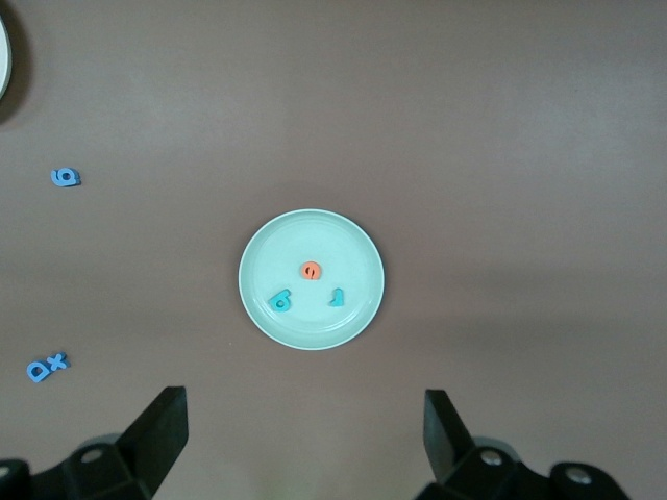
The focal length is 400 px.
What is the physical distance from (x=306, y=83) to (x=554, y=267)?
42.4 centimetres

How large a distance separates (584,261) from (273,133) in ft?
1.527

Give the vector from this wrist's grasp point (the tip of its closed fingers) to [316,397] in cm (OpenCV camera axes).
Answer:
(-1.9, 16.1, 44.6)

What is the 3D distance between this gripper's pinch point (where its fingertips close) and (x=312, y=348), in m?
0.413

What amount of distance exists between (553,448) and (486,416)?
0.393ft

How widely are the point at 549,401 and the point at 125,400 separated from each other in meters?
0.647

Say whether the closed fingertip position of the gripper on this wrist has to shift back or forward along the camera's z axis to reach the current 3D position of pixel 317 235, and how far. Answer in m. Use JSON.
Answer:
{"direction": "forward", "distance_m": 0.396}

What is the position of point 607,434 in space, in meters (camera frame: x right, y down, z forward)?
(0.411, 0.278, 0.605)

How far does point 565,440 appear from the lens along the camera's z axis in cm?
60.9

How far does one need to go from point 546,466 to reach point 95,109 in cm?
84.0

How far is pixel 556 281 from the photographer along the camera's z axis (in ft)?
1.860

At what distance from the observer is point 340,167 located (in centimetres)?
54.7

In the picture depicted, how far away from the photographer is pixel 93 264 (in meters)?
0.581

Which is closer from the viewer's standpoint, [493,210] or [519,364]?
[493,210]

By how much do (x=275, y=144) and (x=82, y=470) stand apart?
0.487m

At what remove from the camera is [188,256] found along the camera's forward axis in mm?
576

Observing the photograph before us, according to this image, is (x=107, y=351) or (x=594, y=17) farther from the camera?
(x=107, y=351)

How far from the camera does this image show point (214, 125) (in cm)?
54.1

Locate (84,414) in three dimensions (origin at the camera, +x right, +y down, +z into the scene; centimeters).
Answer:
(-39.4, 25.5, 62.6)

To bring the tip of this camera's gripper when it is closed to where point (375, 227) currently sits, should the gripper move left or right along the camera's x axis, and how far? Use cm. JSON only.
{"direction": "right", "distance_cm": 6.6}

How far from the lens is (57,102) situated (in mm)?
541

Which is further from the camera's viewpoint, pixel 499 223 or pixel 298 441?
pixel 298 441

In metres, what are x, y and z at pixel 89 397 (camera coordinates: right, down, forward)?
(-0.384, 0.227, 0.620)

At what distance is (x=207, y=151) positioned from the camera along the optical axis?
547mm

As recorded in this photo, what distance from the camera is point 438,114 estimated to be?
0.531 m
